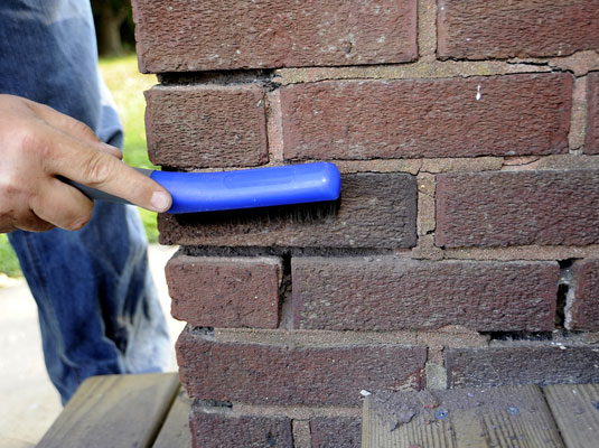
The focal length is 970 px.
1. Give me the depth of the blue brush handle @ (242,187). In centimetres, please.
65.5
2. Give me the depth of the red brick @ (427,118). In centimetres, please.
66.8
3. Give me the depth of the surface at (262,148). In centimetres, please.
68.8
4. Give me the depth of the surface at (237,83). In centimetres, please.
68.4
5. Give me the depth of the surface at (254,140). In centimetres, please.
68.7
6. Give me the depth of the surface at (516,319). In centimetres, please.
70.9
